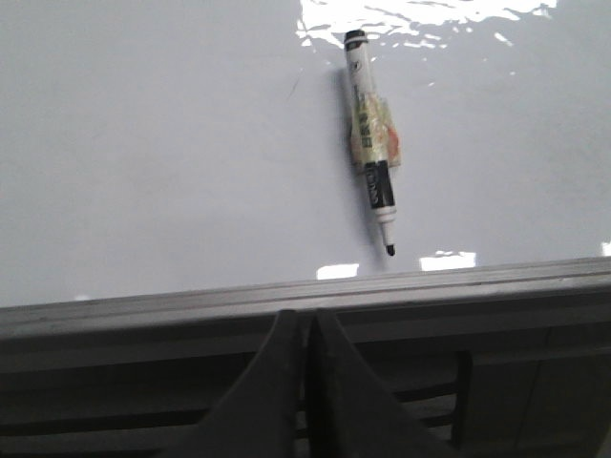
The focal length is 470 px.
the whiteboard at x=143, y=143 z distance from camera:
29.0 centimetres
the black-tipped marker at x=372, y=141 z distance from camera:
27.8 centimetres
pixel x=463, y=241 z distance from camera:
29.8 centimetres
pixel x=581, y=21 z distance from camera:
31.8 centimetres
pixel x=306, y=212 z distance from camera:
29.2 centimetres
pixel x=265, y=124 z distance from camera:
29.5 centimetres
